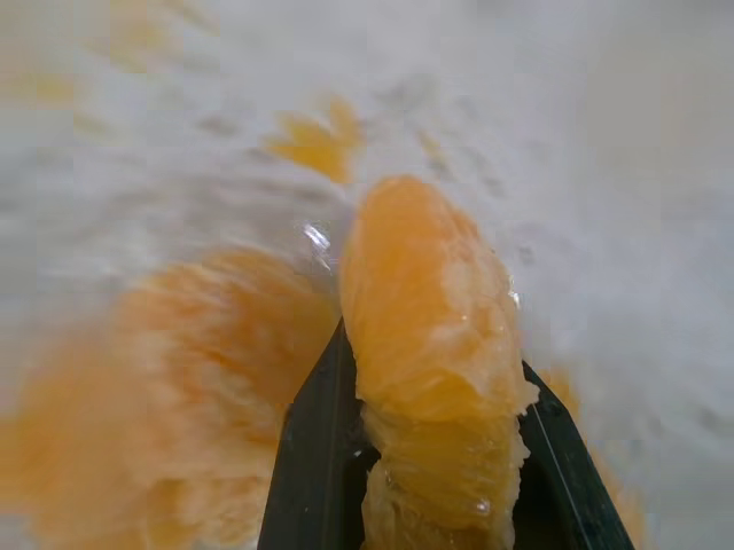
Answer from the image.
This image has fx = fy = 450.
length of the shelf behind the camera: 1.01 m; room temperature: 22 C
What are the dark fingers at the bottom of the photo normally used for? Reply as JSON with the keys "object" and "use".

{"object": "gripper fingers", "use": "grasping and holding things"}

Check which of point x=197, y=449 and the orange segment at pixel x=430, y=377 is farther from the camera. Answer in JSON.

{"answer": "point x=197, y=449"}

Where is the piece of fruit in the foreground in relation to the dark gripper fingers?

It is between the two dark fingers.

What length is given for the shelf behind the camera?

1.01 m

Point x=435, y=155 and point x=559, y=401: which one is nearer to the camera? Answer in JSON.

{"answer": "point x=559, y=401"}

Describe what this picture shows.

A peeled piece of orange citrus fruit is held between two dark gripper fingers, with more peeled fruit and bits of orange pulp blurred on a pale surface behind it.

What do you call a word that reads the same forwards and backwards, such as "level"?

A word like that is called a palindrome.

